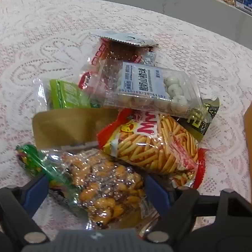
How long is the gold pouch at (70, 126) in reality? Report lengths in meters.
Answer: 0.067 m
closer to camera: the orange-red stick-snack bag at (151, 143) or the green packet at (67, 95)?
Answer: the orange-red stick-snack bag
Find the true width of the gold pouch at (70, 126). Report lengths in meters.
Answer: 0.031 m
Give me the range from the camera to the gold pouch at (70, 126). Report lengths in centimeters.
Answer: 16.6 cm
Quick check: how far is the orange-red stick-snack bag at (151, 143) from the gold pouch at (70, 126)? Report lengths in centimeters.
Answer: 6.5 cm
